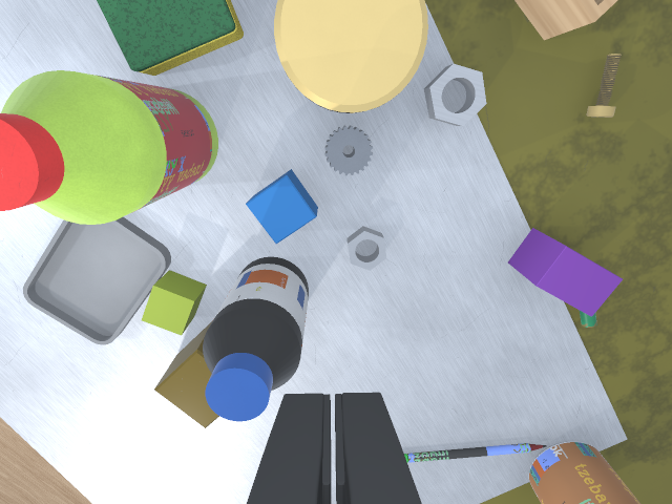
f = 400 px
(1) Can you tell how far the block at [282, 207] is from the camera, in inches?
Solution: 9.9
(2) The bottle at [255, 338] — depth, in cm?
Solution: 20.6
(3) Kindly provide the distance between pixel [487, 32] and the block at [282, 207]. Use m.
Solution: 0.168
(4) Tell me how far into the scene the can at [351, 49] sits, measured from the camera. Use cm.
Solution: 22.2
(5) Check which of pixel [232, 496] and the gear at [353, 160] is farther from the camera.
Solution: pixel [232, 496]
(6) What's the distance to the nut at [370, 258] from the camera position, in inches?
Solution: 11.4
